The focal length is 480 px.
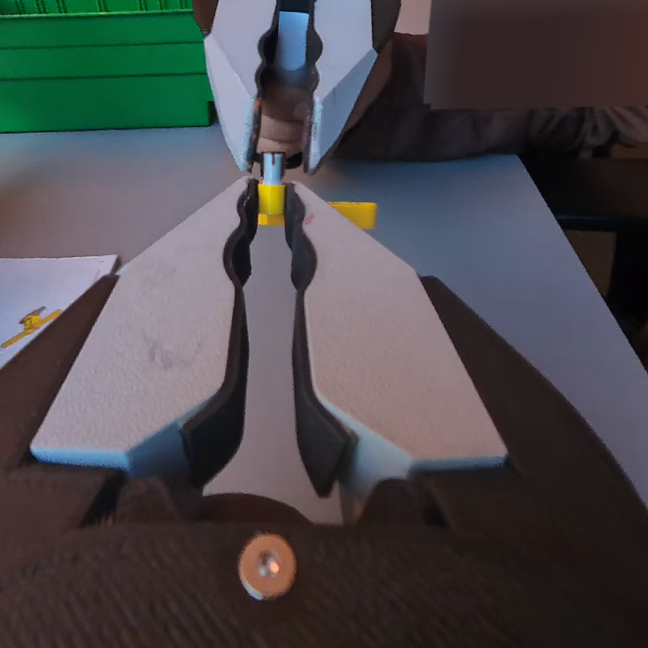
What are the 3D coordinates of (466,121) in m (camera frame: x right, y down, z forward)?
(0.105, -0.153, 0.350)

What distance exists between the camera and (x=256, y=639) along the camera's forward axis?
5.1cm

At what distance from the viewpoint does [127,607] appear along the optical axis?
52mm

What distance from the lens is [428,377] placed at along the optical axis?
0.080m

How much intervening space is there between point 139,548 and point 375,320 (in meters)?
0.050

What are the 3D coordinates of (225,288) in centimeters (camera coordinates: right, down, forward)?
(-1.9, -0.8, 9.2)

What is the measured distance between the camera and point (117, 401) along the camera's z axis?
7.2 centimetres

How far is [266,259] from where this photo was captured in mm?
285

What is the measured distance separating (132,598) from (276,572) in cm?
1.5

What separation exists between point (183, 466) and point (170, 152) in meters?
0.355

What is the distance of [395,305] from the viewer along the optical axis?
0.298 feet

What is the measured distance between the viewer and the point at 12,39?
0.317 m

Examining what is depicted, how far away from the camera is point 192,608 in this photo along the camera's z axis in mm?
52

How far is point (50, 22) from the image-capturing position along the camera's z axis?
311mm

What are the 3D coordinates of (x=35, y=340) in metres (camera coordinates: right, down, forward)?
(-0.049, 0.002, 0.078)
